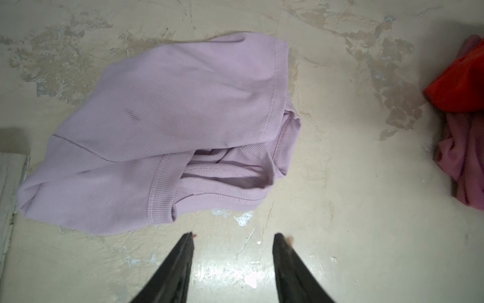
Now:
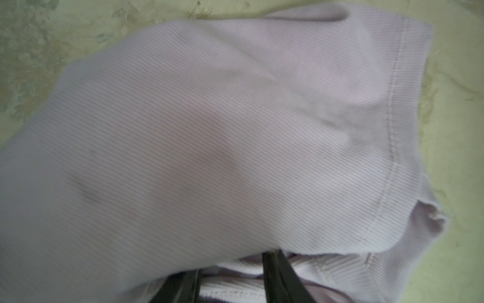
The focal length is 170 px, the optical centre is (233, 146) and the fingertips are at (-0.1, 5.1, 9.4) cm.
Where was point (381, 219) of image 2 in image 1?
[269, 122]
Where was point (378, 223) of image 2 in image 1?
[268, 123]
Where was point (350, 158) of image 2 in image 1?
[251, 100]
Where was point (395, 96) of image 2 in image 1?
[277, 74]
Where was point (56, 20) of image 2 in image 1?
[84, 42]
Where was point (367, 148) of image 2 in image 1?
[260, 95]
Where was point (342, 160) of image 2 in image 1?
[248, 101]
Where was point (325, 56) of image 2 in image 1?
[240, 58]
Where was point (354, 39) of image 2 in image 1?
[251, 49]
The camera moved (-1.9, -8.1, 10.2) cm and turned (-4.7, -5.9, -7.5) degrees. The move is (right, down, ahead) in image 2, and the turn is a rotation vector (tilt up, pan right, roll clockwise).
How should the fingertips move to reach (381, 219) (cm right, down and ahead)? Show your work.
In image 1: (269, 122)
Lens distortion: small
Without the rotation = (269, 122) rotated by (4.7, 5.9, 7.5) degrees = (292, 113)
Parallax in y = 113 - 219 = -106 px
Pixels from centre = 113 - 146 = -33 px
Depth = (focal length * move down - pixels from centre * move ahead) / parallax = (170 * (-8.1) - (-33) * 10.2) / (-106) = (-1377 - (-336.6)) / (-106) = -1040.4 / (-106) = 9.8 cm
Right of the camera: about 8.6 cm
Down from the camera: about 3.9 cm
Offset = (right, down, depth) - fingertips = (8.6, 3.9, 9.8) - (-0.1, 5.1, 9.4) = (8.7, -1.2, 0.4) cm
Between the fingers? no
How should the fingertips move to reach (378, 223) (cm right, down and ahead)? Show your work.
In image 1: (268, 123)
Lens distortion: small
Without the rotation = (268, 123) rotated by (4.7, 5.9, 7.5) degrees = (291, 114)
Parallax in y = 114 - 223 = -109 px
Pixels from centre = 114 - 146 = -32 px
Depth = (focal length * move down - pixels from centre * move ahead) / parallax = (170 * (-8.1) - (-32) * 10.2) / (-109) = (-1377 - (-326.4)) / (-109) = -1050.6 / (-109) = 9.6 cm
Right of the camera: about 8.3 cm
Down from the camera: about 4.1 cm
Offset = (right, down, depth) - fingertips = (8.3, 4.1, 9.6) - (-0.1, 5.1, 9.4) = (8.4, -1.0, 0.2) cm
Between the fingers? no
